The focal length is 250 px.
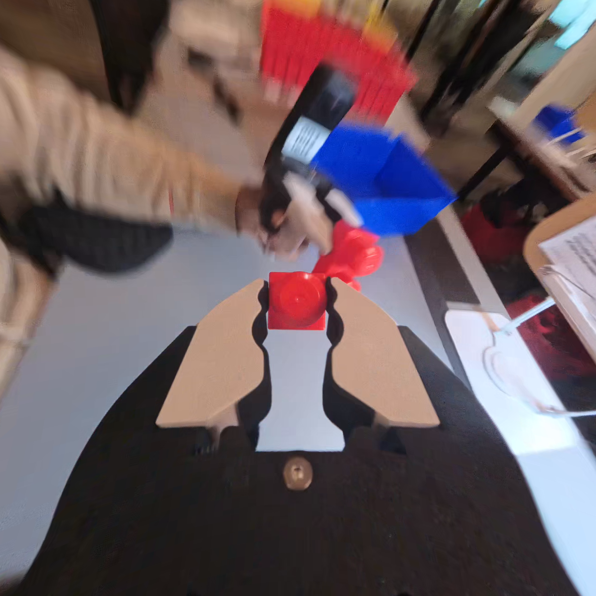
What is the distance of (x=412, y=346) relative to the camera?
0.085m

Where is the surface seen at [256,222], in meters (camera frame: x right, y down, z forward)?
(-0.049, -0.090, 0.296)

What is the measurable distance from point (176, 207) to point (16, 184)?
0.193m

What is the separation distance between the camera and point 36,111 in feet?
0.892

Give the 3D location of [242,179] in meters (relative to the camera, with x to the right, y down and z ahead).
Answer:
(-0.108, -0.231, 0.489)

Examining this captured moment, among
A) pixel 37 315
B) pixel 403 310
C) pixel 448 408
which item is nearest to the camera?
pixel 448 408

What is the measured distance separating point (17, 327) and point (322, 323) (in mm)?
350

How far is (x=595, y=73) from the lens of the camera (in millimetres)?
3302

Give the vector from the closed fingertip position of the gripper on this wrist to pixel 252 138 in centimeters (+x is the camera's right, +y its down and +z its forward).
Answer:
(-10.3, -35.3, 42.3)

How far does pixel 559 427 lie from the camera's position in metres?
0.391

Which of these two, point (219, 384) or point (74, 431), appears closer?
point (219, 384)

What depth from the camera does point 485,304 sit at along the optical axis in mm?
505

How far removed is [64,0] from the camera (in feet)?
7.062

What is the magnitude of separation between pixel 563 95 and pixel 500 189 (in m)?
3.533

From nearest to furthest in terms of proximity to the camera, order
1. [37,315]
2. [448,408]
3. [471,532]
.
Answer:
[471,532]
[448,408]
[37,315]

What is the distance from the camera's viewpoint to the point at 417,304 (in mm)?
455

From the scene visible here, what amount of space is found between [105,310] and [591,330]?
568mm

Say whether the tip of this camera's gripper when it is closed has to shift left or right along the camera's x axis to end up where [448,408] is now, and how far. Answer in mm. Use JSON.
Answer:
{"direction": "right", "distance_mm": 40}

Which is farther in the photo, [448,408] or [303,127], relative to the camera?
[303,127]

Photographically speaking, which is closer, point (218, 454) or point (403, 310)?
point (218, 454)

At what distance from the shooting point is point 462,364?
406 millimetres

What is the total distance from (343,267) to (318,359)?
18.9 cm

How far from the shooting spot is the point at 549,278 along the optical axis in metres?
0.319

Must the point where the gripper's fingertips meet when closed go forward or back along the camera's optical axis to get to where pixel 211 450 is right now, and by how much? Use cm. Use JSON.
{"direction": "back", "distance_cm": 7.8}

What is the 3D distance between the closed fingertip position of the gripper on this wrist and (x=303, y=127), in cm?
20.0

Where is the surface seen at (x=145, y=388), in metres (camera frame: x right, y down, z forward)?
(-0.043, 0.026, 0.071)

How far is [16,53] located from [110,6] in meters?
1.703
